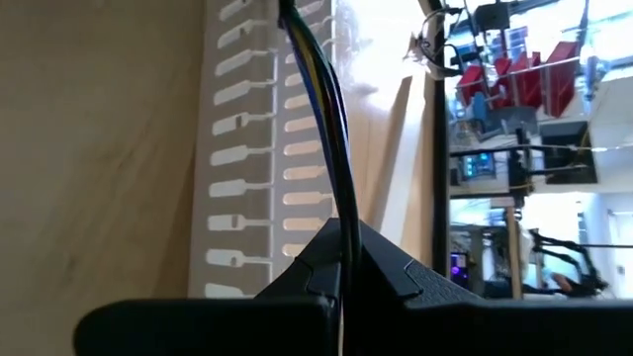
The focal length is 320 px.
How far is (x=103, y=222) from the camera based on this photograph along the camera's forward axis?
116 mm

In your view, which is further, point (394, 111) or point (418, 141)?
point (418, 141)

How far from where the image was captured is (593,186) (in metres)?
2.82

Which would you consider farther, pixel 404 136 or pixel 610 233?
pixel 610 233

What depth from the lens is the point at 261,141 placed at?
12.8 centimetres

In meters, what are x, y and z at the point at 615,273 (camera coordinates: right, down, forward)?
(2.822, 0.890, 2.999)

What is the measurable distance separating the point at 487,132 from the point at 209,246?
422.6 cm

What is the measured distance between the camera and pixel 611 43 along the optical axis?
3.10m

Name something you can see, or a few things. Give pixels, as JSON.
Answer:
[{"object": "cables", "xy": [331, 119]}]

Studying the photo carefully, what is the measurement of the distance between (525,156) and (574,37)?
1.39m

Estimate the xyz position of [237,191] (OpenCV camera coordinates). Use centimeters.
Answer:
(-3.2, 0.5, 13.1)

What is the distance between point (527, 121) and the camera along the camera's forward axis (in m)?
3.62

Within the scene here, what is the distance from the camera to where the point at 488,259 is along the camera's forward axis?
321.2 centimetres

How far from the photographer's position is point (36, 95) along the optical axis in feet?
0.34

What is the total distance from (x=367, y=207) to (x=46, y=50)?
248 millimetres

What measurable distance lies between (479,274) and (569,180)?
1191 millimetres

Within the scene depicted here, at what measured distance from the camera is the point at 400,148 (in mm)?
390

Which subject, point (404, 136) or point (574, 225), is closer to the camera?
point (404, 136)
